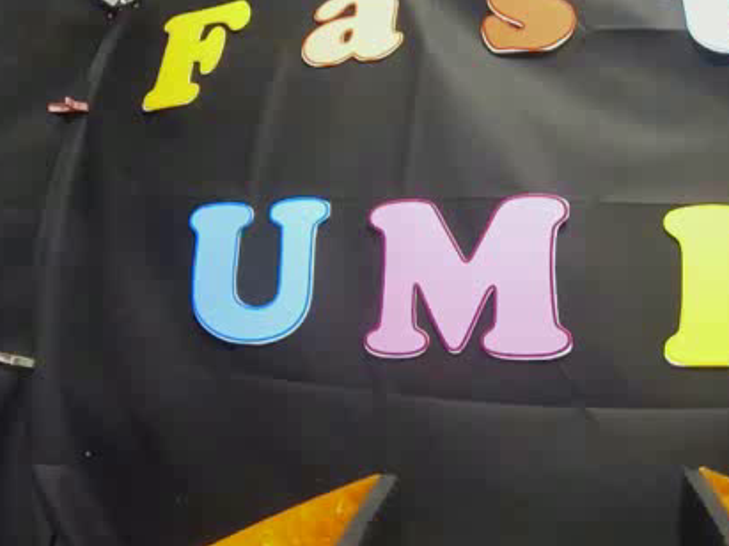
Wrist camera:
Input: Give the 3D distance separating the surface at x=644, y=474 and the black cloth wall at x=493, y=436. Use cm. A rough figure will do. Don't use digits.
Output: Twenty-four centimetres
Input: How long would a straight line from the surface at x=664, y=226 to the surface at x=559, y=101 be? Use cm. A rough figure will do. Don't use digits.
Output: Thirty-two centimetres
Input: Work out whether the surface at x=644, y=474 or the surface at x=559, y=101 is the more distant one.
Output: The surface at x=559, y=101
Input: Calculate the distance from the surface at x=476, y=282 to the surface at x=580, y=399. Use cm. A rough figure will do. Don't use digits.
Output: Twenty-six centimetres
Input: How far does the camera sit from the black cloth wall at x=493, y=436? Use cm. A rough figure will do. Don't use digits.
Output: Eighty-three centimetres
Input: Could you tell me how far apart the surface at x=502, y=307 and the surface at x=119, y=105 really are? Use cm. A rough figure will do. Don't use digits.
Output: One hundred fifteen centimetres
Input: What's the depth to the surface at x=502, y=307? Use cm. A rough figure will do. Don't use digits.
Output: Eighty-six centimetres
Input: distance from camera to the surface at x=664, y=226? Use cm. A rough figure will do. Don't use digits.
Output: Seventy-nine centimetres
